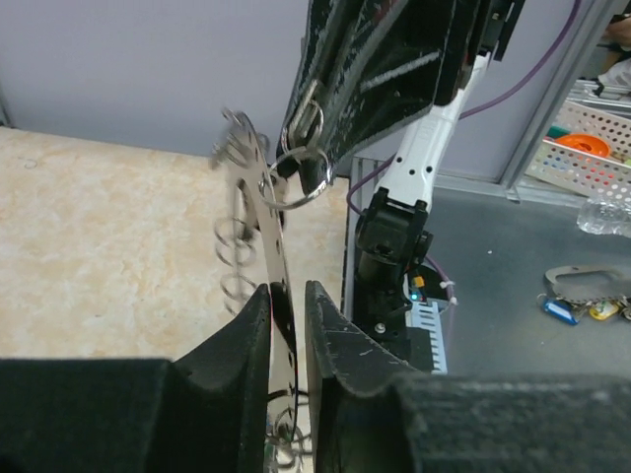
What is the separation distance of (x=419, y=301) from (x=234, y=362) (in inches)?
21.53

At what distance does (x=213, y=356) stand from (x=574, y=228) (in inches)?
32.41

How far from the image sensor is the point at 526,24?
0.650 metres

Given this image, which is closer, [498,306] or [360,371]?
[360,371]

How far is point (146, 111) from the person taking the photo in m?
0.805

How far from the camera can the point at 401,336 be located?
542 mm

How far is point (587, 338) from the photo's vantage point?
587mm

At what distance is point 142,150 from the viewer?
783 mm

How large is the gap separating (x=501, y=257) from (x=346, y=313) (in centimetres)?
28.3

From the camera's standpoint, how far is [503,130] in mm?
767

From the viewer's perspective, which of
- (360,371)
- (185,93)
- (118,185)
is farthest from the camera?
(185,93)

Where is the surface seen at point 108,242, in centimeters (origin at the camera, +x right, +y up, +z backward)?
(-30.3, -0.9, -60.4)

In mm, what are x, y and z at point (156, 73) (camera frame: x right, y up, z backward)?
(-289, 295, -751)

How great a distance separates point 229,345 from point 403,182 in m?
0.432

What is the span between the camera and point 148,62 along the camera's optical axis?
2.425 ft

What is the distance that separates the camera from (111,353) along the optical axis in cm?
48.2

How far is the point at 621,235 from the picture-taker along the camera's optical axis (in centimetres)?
74.7

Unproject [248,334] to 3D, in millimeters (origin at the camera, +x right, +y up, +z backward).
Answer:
(-15, -22, -96)

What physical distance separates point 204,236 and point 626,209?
686 millimetres

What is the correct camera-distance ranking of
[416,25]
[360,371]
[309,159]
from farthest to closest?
[416,25]
[309,159]
[360,371]

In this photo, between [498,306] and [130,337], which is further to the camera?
[498,306]

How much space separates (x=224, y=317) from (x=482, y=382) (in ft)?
1.734

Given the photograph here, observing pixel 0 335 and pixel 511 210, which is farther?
pixel 511 210
